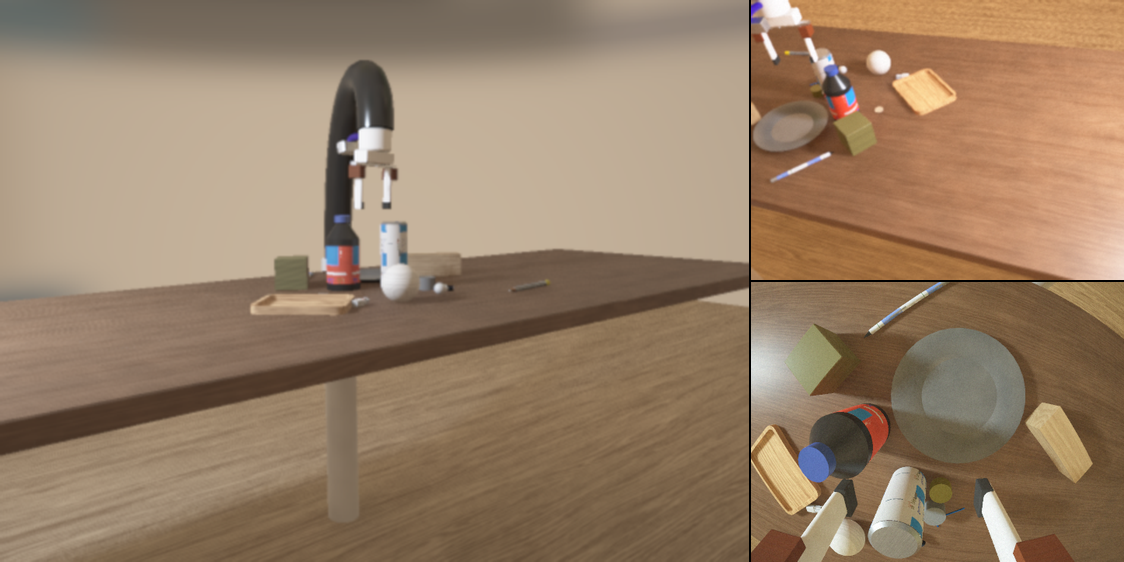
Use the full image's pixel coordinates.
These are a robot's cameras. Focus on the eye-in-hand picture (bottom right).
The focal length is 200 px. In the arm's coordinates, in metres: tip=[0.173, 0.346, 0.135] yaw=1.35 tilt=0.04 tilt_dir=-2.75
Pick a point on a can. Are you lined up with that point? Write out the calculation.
Can: at (900, 515)
Going straight down, the gripper lands at: (923, 437)
Error right in the picture ≈ -0.019 m
Error up in the picture ≈ -0.047 m
Picture right, in the arm's axes = (cos(yaw), sin(yaw)) = (cos(1.35), sin(1.35)) = (0.219, 0.976)
Picture up, in the arm's axes = (-sin(yaw), cos(yaw)) = (-0.976, 0.219)
Move = error right × picture right + error up × picture up = -0.019 × (0.219, 0.976) + (-0.047) × (-0.976, 0.219) = (0.042, -0.029) m
New position = tip + move = (0.173, 0.346) + (0.042, -0.029) = (0.215, 0.317) m
Distance to move = √(0.042² + (-0.029)²) = 0.051 m
Lined up (within 0.02 m)? 0.051 ≥ 0.02, so no
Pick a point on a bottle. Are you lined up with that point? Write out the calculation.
Bottle: at (844, 442)
Going straight down, the gripper lands at: (923, 437)
Error right in the picture ≈ -0.063 m
Error up in the picture ≈ 0.024 m, ignoring height (the point only appears below the landing spot because of the viewpoint)
Picture right, in the arm's axes = (cos(yaw), sin(yaw)) = (cos(1.35), sin(1.35)) = (0.219, 0.976)
Picture up, in the arm's axes = (-sin(yaw), cos(yaw)) = (-0.976, 0.219)
Move = error right × picture right + error up × picture up = -0.063 × (0.219, 0.976) + 0.024 × (-0.976, 0.219) = (-0.037, -0.056) m
New position = tip + move = (0.173, 0.346) + (-0.037, -0.056) = (0.136, 0.290) m
Distance to move = √((-0.037)² + (-0.056)²) = 0.067 m
Lined up (within 0.02 m)? 0.067 ≥ 0.02, so no
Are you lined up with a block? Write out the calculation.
Block: at (1059, 440)
Going straight down, the gripper lands at: (923, 437)
Error right in the picture ≈ 0.183 m
Error up in the picture ≈ -0.001 m
Picture right, in the arm's axes = (cos(yaw), sin(yaw)) = (cos(1.35), sin(1.35)) = (0.219, 0.976)
Picture up, in the arm's axes = (-sin(yaw), cos(yaw)) = (-0.976, 0.219)
Move = error right × picture right + error up × picture up = 0.183 × (0.219, 0.976) + (-0.001) × (-0.976, 0.219) = (0.041, 0.178) m
New position = tip + move = (0.173, 0.346) + (0.041, 0.178) = (0.214, 0.524) m
Distance to move = √(0.041² + 0.178²) = 0.183 m
Lined up (within 0.02 m)? 0.183 ≥ 0.02, so no
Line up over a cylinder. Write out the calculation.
Cylinder: at (941, 489)
Going straight down, the gripper lands at: (923, 437)
Error right in the picture ≈ 0.022 m
Error up in the picture ≈ -0.077 m
Picture right, in the arm's axes = (cos(yaw), sin(yaw)) = (cos(1.35), sin(1.35)) = (0.219, 0.976)
Picture up, in the arm's axes = (-sin(yaw), cos(yaw)) = (-0.976, 0.219)
Move = error right × picture right + error up × picture up = 0.022 × (0.219, 0.976) + (-0.077) × (-0.976, 0.219) = (0.080, 0.005) m
New position = tip + move = (0.173, 0.346) + (0.080, 0.005) = (0.253, 0.351) m
Distance to move = √(0.080² + 0.005²) = 0.080 m
Already lined up (within 0.02 m)? 0.080 ≥ 0.02, so no
